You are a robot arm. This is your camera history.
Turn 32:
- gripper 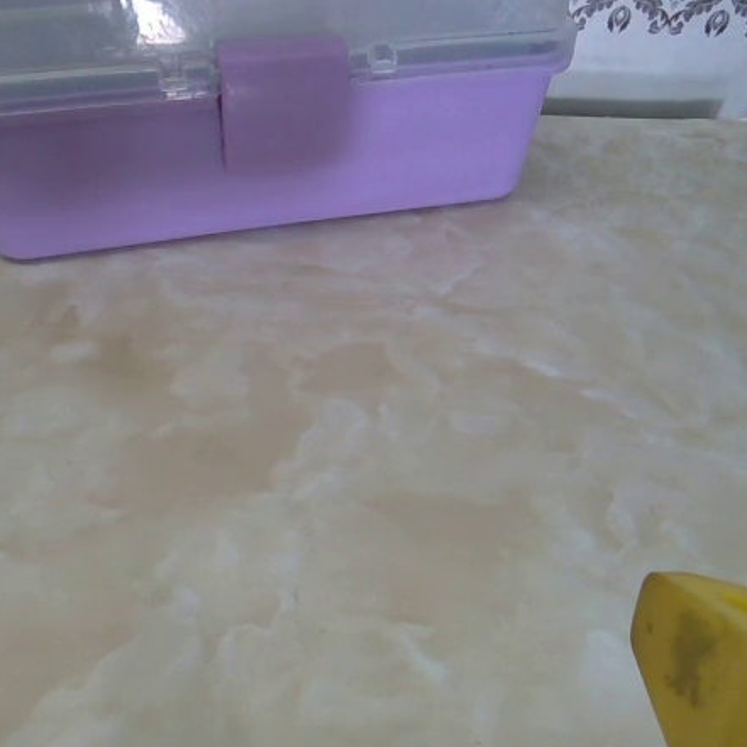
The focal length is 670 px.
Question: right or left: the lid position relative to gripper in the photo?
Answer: Left.

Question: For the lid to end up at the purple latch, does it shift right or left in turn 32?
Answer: Right.

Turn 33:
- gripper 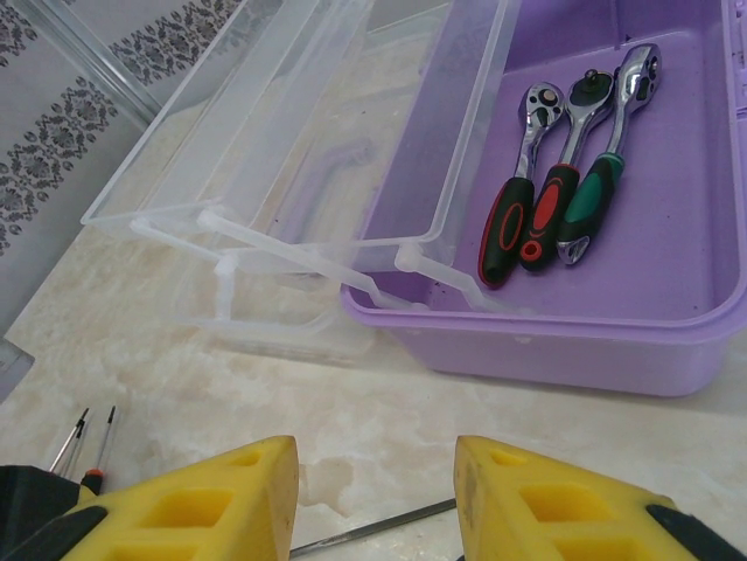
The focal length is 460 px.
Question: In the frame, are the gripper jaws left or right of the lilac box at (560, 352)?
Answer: Left.

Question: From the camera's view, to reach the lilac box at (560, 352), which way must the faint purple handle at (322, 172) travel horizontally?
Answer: Right.

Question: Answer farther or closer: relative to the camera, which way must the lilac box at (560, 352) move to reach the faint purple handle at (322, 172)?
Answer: Farther.

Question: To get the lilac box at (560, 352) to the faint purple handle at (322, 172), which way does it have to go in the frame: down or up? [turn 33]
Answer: Up.

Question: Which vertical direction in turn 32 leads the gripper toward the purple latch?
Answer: Up.

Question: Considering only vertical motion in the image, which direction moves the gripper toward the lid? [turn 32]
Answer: Up.

